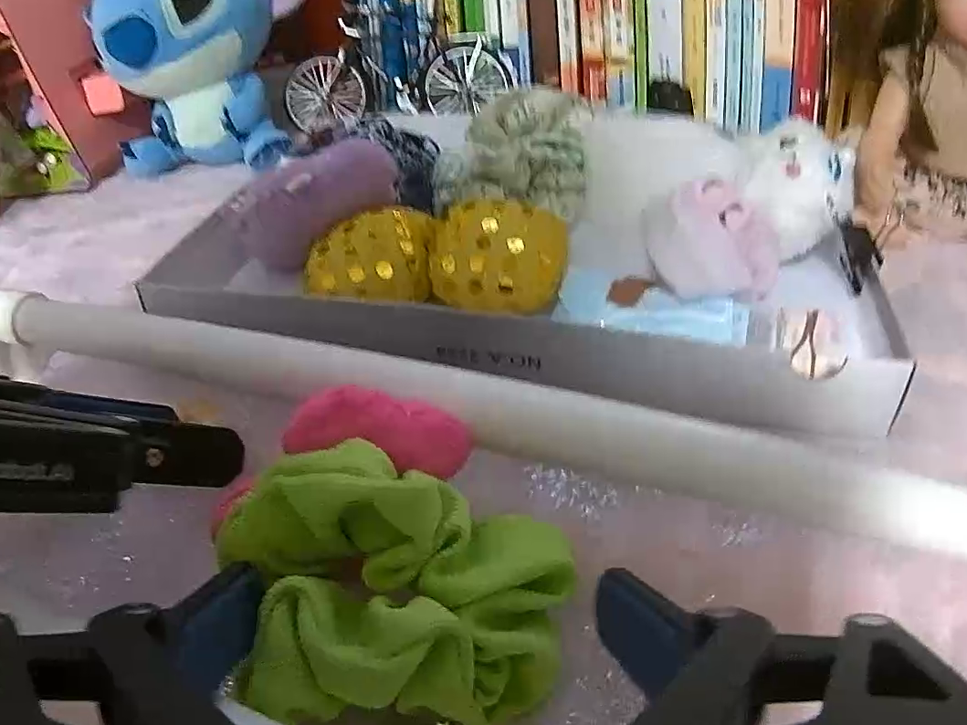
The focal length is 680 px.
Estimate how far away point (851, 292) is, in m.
0.253
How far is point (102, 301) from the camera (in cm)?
33.4
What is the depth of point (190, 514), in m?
0.218
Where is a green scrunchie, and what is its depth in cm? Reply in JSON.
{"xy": [471, 650], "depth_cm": 12.6}
